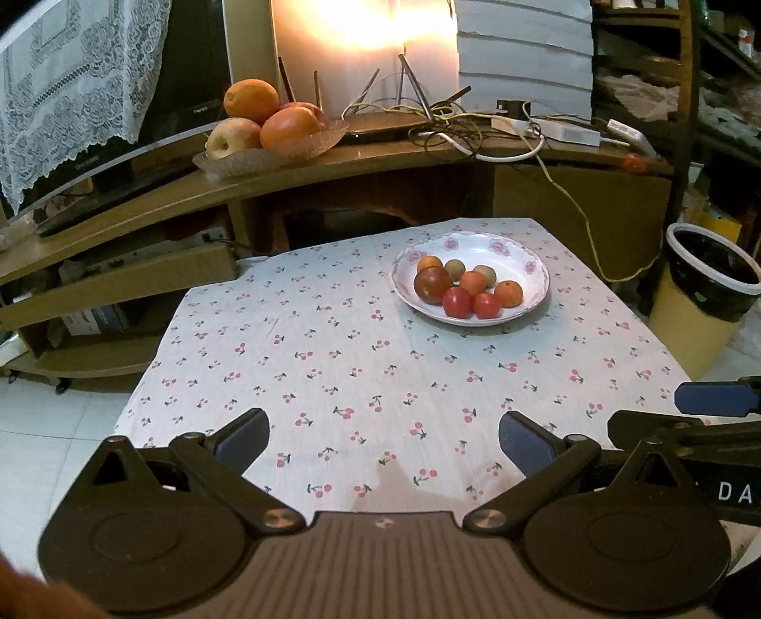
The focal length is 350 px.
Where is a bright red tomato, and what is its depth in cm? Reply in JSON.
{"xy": [455, 302], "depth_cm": 34.7}
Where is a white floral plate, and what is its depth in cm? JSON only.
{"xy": [513, 261], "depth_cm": 41.6}
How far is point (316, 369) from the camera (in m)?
0.34
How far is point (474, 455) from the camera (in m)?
0.26
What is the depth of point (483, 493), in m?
0.23
